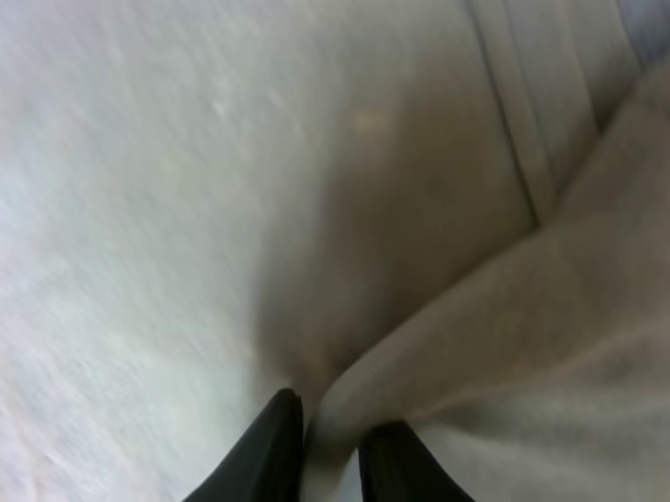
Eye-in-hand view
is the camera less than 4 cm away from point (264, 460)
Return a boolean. false
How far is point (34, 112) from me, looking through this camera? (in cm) ~10.4 cm
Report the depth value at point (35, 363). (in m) ~0.127 m
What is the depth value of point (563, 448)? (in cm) ~9.5 cm
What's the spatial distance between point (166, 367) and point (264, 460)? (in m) ~0.064 m
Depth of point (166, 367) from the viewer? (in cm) ~11.7 cm
